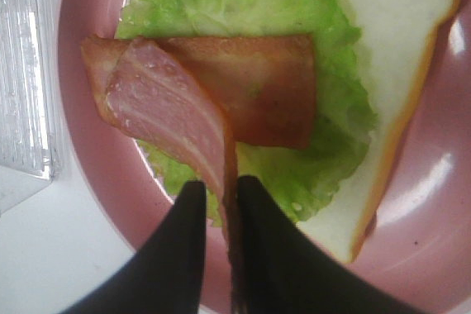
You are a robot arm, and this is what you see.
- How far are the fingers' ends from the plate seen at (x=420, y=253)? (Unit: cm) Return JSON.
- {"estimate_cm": 8.7}
